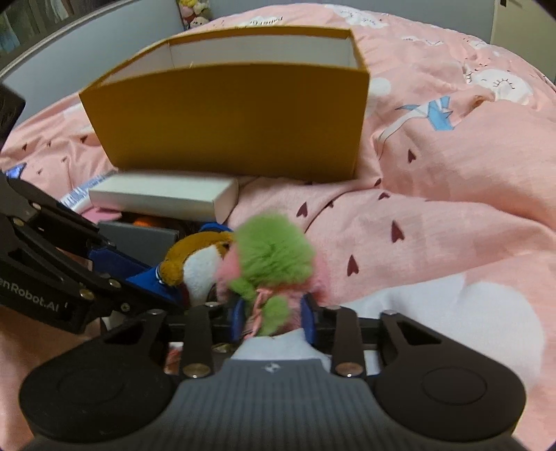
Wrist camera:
Which is closest to the camera between the spot at pixel (449, 174) and the spot at pixel (423, 277)?
the spot at pixel (423, 277)
What's the range from the camera to the spot at pixel (139, 114)?
21.6 cm
Find the real distance, not the image one, between the spot at pixel (354, 90) and the spot at pixel (355, 69).
1.7 cm
How far away from the viewer does the spot at pixel (438, 153) sit?
18.8 cm
Say the depth of the spot at pixel (355, 69).
15.5 cm
Next, the distance between the spot at pixel (438, 153) and the spot at pixel (449, 174).
2.4 cm
Is the spot at pixel (354, 90) less than 38 cm from the camera?
yes
What's the distance from my viewpoint to the spot at pixel (335, 231)?
18.9 cm
